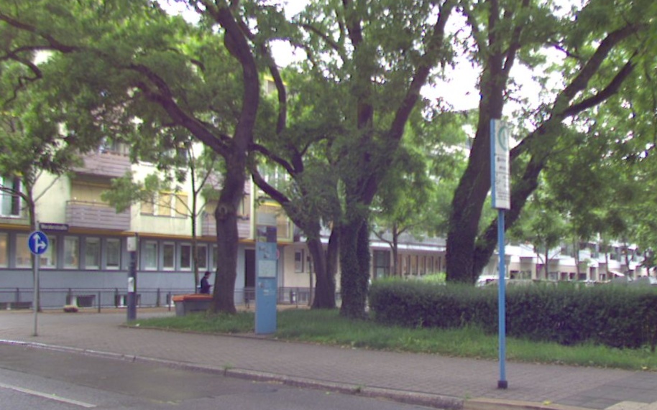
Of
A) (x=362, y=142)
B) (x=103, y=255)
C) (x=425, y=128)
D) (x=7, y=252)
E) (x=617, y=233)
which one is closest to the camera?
(x=362, y=142)

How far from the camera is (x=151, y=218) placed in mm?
41974

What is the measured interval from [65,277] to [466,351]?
3082 cm

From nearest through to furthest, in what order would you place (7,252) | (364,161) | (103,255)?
(364,161) < (7,252) < (103,255)

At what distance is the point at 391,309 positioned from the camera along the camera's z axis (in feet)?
56.1

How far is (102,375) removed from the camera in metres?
11.3

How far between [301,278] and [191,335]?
3556 cm

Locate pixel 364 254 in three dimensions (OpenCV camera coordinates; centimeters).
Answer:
(105, 138, 2041)

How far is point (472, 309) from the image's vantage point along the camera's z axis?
15368 millimetres

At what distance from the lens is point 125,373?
1158 centimetres

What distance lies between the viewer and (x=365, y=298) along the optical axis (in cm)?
2048

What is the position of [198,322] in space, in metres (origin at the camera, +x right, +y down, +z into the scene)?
(-3.36, 2.97, 18.43)

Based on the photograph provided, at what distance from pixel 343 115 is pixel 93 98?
7.62 metres

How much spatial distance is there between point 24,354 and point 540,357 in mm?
10266

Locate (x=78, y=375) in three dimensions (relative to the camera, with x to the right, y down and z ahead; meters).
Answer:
(-3.98, 2.65, 11.36)

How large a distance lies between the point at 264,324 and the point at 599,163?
33.8ft

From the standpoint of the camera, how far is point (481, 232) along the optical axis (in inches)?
850

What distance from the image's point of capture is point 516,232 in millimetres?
23399

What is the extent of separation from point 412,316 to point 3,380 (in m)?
9.27

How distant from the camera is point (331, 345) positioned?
14473mm

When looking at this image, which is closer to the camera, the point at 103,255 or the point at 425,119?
the point at 425,119

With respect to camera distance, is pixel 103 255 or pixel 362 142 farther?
pixel 103 255
